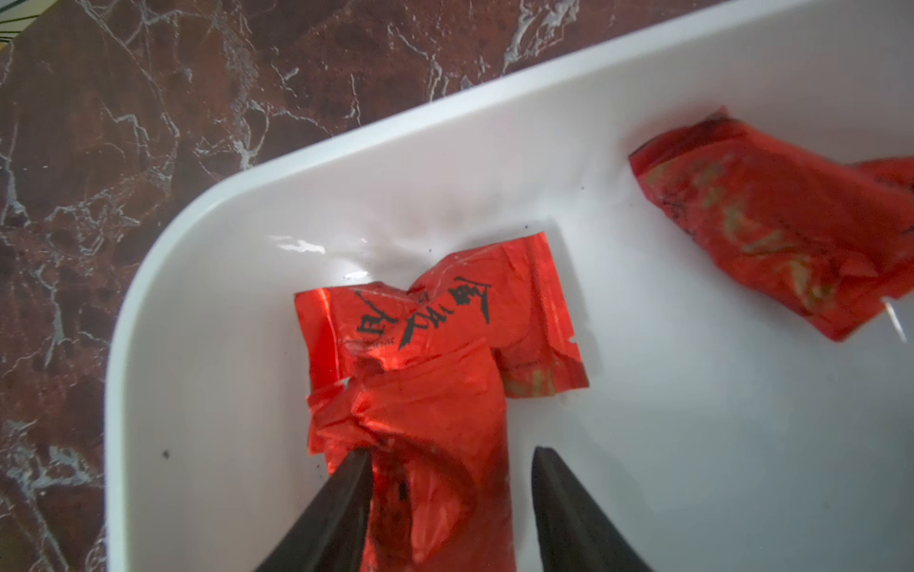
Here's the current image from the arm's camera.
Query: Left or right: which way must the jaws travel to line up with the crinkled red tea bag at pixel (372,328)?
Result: left
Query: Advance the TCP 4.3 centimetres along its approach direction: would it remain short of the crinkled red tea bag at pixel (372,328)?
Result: No
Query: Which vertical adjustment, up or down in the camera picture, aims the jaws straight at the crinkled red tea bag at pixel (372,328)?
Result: up
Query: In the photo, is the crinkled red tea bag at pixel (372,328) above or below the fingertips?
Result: Above
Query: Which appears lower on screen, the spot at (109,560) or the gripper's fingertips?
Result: The spot at (109,560)
